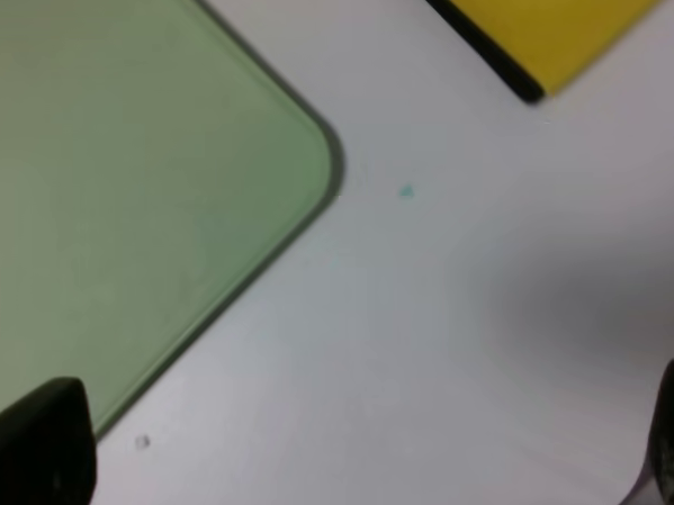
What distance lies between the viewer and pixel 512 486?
0.358m

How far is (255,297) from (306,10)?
6.54 inches

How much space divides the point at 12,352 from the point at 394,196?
229 mm

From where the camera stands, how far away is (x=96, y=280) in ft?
1.259

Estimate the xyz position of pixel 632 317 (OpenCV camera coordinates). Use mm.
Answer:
(154, 34, 359)

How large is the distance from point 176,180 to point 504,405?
21.6 cm

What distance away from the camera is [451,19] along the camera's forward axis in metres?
0.381

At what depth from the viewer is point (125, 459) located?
0.380 metres

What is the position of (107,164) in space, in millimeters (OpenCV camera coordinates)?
(-130, -50, 389)

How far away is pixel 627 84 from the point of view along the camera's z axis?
0.368 metres

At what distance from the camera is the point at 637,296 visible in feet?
1.180

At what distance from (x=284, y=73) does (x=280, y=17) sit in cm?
3.3

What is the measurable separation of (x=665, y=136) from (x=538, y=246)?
8.8 centimetres

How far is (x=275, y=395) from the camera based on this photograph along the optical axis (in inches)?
14.71

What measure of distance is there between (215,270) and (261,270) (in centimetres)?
2.5

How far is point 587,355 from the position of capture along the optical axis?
1.178ft

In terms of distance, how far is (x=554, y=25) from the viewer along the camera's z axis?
0.371 metres

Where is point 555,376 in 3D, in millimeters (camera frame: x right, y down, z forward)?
(114, 65, 360)
